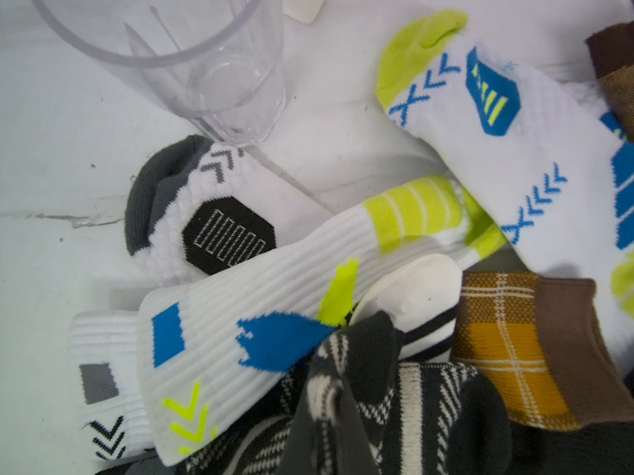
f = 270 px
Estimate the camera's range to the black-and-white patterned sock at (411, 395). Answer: Roughly 13.2 centimetres
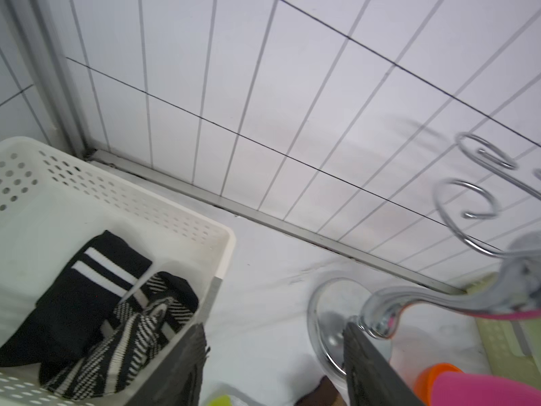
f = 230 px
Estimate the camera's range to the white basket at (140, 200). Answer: Roughly 31.4 centimetres
